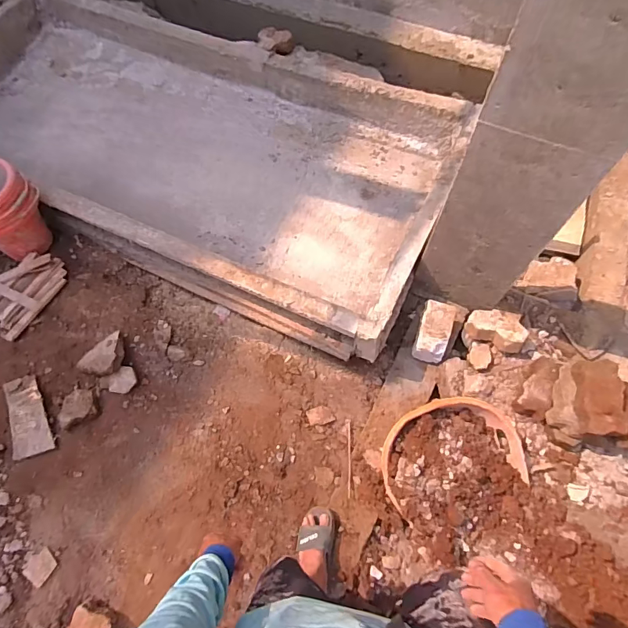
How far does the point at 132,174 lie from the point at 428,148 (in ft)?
4.499

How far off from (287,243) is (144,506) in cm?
112.8

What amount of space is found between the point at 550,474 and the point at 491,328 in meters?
0.515

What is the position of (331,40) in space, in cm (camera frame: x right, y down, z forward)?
(8.6, -147.3, 243.6)

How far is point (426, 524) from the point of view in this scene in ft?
4.162

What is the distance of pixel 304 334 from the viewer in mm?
1530

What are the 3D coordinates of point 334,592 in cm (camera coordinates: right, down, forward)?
(6.4, 86.6, 122.2)

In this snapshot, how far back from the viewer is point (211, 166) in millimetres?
2033

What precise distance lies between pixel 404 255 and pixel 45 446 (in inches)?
55.19

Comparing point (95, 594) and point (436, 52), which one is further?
point (436, 52)

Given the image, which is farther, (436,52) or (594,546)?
(436,52)

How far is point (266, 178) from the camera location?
1998 mm

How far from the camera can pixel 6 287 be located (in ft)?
5.113

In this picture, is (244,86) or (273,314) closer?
(273,314)

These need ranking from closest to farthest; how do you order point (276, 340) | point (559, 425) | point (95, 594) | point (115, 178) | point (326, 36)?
point (95, 594)
point (559, 425)
point (276, 340)
point (115, 178)
point (326, 36)

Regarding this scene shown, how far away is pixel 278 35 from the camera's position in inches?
91.83

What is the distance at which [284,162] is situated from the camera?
2.043 m

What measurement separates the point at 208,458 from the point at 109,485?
1.101 ft

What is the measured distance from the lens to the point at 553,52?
83.6cm

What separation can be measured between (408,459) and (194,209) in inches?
53.35

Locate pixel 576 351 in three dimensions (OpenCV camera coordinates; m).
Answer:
(0.953, 0.146, 1.567)

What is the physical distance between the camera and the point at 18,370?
4.810 feet

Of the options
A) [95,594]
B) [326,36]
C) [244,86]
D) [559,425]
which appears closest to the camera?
[95,594]
